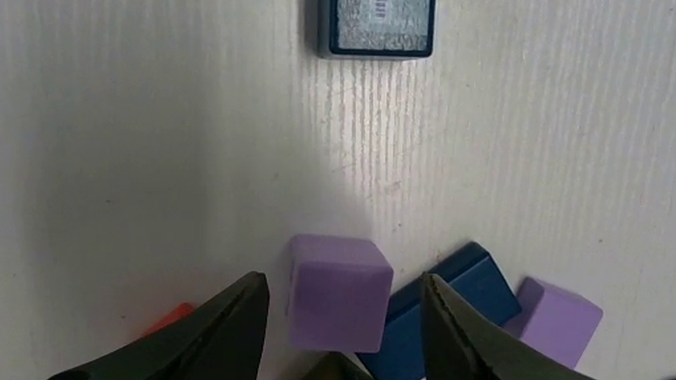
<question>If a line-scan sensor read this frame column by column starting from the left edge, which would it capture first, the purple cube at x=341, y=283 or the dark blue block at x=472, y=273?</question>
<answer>the purple cube</answer>
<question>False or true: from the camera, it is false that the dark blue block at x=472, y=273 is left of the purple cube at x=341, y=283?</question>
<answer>true</answer>
